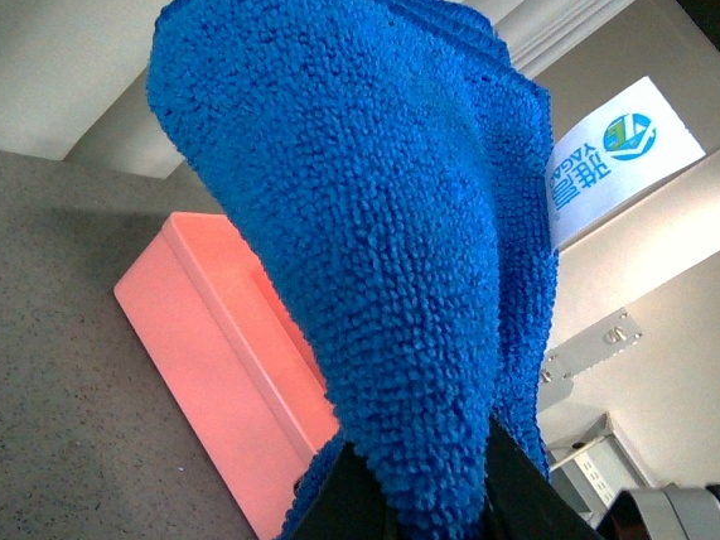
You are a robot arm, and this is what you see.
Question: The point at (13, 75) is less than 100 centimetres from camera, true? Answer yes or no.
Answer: Yes.

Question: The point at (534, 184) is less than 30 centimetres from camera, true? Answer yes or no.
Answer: Yes.

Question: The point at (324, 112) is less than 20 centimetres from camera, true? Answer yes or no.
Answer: Yes.

